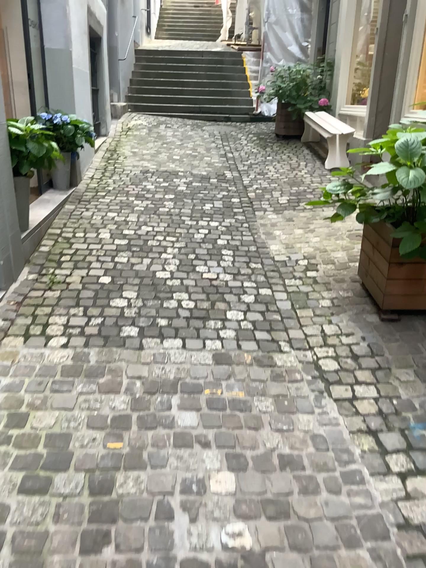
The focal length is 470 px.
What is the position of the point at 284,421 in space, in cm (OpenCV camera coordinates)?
(31, 61, 200)

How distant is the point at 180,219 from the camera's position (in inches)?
165

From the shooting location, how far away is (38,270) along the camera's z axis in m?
3.09

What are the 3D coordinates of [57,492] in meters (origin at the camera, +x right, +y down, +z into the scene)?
(-0.52, 0.73, 1.59)

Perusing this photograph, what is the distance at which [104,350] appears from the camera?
2.37 metres

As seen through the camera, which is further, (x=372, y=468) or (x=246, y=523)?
(x=372, y=468)

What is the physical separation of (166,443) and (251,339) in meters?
0.90

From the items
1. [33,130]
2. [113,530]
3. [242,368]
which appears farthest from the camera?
[33,130]

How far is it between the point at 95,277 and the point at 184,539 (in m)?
1.94

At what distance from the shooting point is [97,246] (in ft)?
11.7

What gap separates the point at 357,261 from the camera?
3.12 metres

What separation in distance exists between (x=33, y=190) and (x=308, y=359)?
341 centimetres

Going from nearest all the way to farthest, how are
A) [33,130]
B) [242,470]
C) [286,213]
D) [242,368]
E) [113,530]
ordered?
[113,530] → [242,470] → [242,368] → [33,130] → [286,213]

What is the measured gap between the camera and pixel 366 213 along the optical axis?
8.55 ft

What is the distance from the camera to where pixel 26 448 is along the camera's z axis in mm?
1748

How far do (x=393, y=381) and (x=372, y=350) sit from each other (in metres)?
0.26

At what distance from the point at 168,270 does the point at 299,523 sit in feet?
6.60

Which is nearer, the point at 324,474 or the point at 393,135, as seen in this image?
the point at 324,474

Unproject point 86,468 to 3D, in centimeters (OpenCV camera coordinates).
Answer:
(-45, 68, 169)

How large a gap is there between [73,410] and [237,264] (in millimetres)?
1797

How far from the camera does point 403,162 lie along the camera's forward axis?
225 centimetres

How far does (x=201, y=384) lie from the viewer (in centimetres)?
218

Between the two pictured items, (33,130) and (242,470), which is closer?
(242,470)
